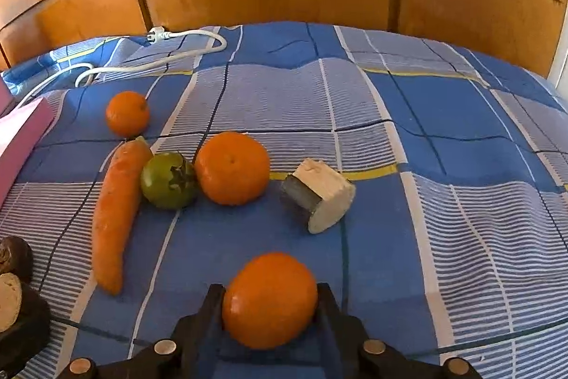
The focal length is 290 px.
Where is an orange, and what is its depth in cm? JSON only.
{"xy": [270, 299], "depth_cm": 9.7}
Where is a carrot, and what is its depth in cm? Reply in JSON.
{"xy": [118, 199], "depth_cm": 14.5}
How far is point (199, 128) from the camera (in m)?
0.213
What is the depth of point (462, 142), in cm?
18.2
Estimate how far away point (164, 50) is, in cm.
30.7
